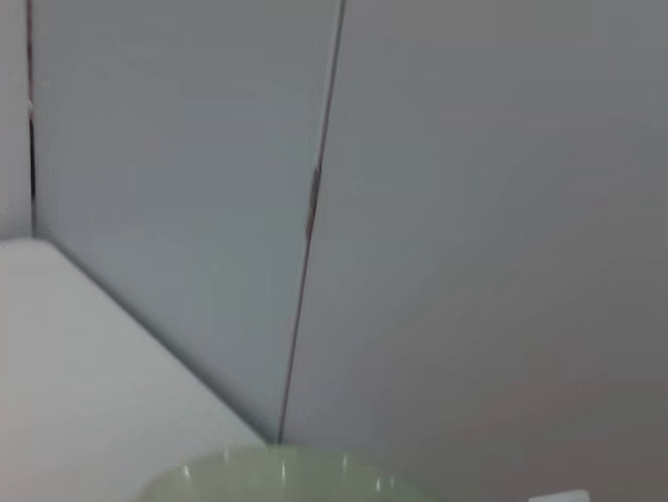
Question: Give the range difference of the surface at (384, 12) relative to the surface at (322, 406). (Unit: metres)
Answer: approx. -0.117 m

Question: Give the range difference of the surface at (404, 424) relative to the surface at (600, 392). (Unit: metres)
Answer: approx. 0.111 m

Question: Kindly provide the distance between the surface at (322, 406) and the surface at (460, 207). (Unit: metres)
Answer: approx. 0.199 m

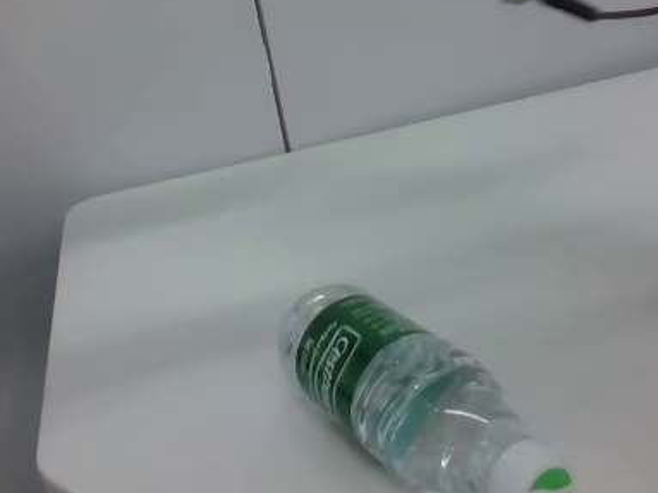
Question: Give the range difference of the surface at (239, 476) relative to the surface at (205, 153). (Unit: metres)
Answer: approx. -0.413 m

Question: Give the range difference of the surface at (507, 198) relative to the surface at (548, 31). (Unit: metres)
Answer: approx. -0.197 m

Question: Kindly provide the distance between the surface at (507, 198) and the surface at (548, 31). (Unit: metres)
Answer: approx. 0.266 m

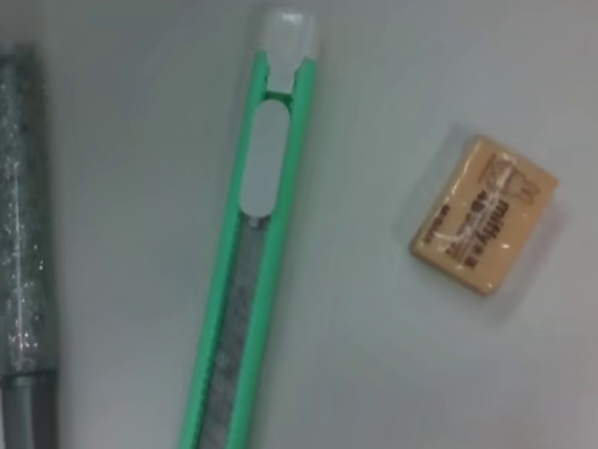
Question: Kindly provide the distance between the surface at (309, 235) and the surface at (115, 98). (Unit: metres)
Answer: approx. 0.061 m

